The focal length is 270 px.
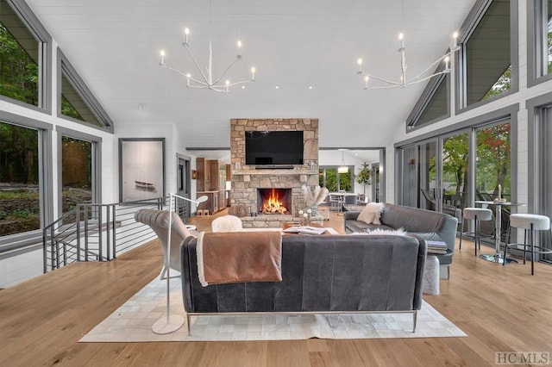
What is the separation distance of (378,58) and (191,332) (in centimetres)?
584

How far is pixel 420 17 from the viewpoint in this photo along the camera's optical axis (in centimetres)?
486

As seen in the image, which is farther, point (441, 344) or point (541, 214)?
point (541, 214)

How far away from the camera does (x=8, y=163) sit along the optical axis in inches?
176

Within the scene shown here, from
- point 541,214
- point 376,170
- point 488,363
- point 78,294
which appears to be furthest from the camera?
point 376,170

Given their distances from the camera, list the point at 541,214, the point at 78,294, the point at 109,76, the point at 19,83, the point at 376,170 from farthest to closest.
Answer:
the point at 376,170 → the point at 109,76 → the point at 19,83 → the point at 541,214 → the point at 78,294

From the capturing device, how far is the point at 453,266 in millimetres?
3812

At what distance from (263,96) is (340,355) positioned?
5.85 meters

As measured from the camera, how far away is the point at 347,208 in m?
9.93

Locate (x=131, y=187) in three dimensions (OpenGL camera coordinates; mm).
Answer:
(-3926, -105, -7277)

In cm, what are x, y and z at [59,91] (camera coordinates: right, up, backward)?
(-432, 184, -536)

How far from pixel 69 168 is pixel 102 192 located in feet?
3.79

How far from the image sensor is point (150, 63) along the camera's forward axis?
18.5 ft

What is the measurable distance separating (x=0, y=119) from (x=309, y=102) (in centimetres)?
591

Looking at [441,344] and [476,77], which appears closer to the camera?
[441,344]

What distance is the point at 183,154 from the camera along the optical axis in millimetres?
8414

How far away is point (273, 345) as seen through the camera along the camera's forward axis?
203 cm

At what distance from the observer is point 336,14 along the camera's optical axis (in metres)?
4.73

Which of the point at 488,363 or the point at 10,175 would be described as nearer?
the point at 488,363

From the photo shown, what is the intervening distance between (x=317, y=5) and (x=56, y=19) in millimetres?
4703

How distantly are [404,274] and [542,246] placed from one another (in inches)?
136

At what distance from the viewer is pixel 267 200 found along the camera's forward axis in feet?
25.7

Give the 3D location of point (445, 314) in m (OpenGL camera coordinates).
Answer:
(1.56, -1.21, -2.46)
